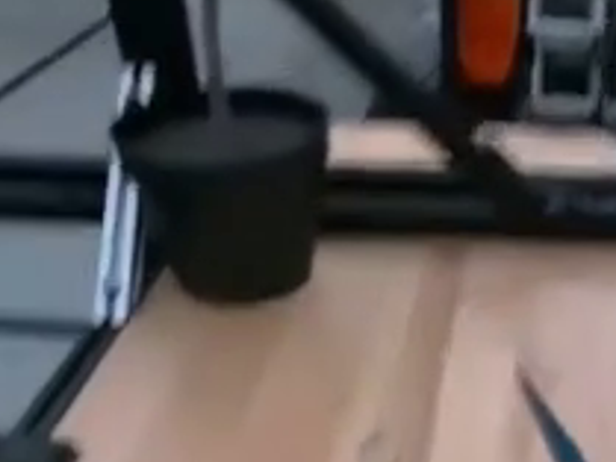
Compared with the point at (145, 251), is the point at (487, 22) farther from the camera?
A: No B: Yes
B
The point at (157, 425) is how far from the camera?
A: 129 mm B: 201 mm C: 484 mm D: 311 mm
C
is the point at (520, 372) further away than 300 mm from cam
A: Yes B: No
A
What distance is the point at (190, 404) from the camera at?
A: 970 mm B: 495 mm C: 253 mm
B
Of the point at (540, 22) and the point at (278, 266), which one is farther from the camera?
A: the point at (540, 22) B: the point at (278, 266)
A
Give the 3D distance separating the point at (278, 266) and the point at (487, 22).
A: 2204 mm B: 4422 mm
A
